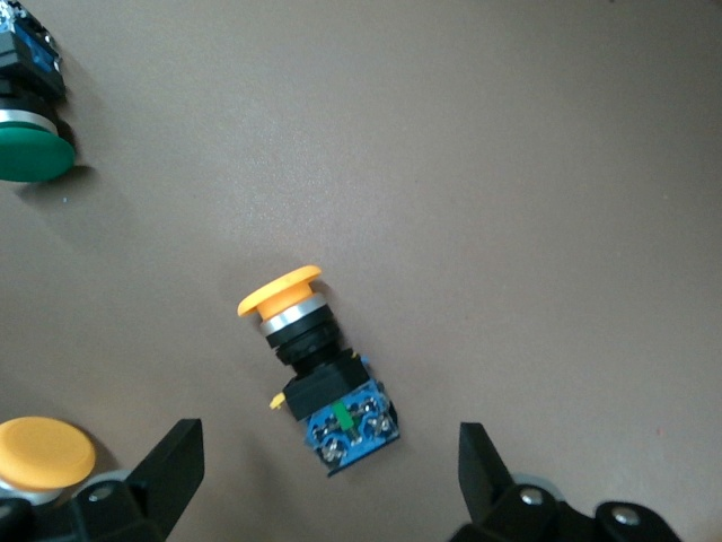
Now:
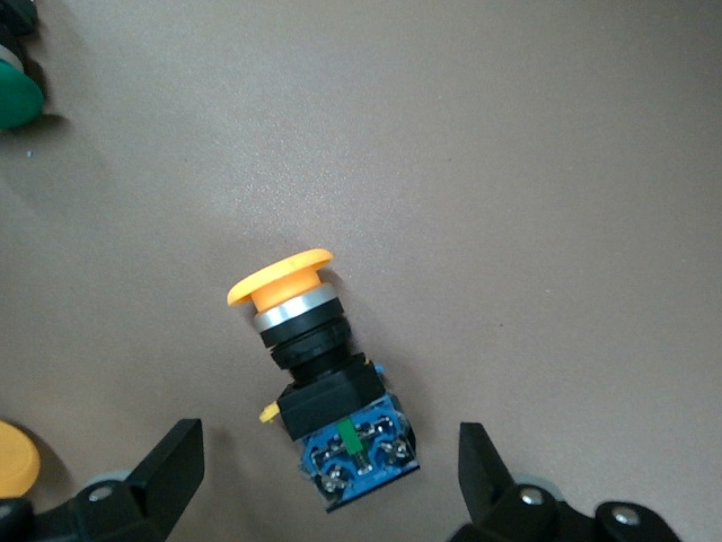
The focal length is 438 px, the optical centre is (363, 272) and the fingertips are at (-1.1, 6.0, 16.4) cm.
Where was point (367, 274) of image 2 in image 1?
[352, 283]
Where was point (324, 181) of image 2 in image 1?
[311, 206]
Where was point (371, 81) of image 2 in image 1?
[347, 119]
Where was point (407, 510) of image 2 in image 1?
[395, 475]
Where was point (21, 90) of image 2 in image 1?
[59, 151]
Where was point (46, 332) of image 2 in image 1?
[90, 347]
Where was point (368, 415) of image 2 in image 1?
[356, 397]
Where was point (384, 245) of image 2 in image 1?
[365, 257]
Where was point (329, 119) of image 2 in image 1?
[313, 153]
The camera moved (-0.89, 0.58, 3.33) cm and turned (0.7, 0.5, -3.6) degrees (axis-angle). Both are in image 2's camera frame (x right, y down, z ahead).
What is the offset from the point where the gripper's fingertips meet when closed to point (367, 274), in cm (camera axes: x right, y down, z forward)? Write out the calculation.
Match in image 1: (352, 283)
Lens distortion: small
Corrected for the turn = (352, 283) rotated by (-0.7, -0.5, 3.6) degrees = (347, 288)
Shift in x = 347 − 367 = -20 px
Pixels from centre = 347 − 363 = -16 px
Depth = (focal length × move right − pixels from centre × move ahead) ÷ shift = (438 × (-0.89) − (-16) × 3.33) ÷ (-20) = (-389.82 − (-53.28)) ÷ (-20) = -336.54 ÷ (-20) = 16.8 cm
Right of the camera = (x − centre x) × depth ÷ focal length = (367 − 363) × 16.8 ÷ 438 = 0.2 cm
Down from the camera = (y − centre y) × depth ÷ focal length = (274 − 272) × 16.8 ÷ 438 = 0.1 cm
Offset = (right, down, depth) − fingertips = (0.2, 0.1, 16.8) − (-1.1, 6.0, 16.4) = (1.3, -5.9, 0.4) cm
Between the fingers? no
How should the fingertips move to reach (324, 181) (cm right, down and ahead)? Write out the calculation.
Match in image 1: (311, 206)
Lens distortion: small
Corrected for the turn = (311, 206) rotated by (-0.7, -0.5, 3.6) degrees = (311, 208)
Shift in y = 208 − 181 = 27 px
Pixels from centre = 208 − 272 = -64 px
Depth = (focal length × move down − pixels from centre × move ahead) ÷ shift = (438 × 0.58 − (-64) × 3.33) ÷ 27 = (254.04 − (-213.12)) ÷ 27 = 467.16 ÷ 27 = 17.3 cm
Right of the camera = (x − centre x) × depth ÷ focal length = (324 − 363) × 17.3 ÷ 438 = -1.5 cm
Down from the camera = (y − centre y) × depth ÷ focal length = (181 − 272) × 17.3 ÷ 438 = -3.6 cm
Offset = (right, down, depth) − fingertips = (-1.5, -3.6, 17.3) − (-1.1, 6.0, 16.4) = (-0.4, -9.6, 0.9) cm
Between the fingers? no
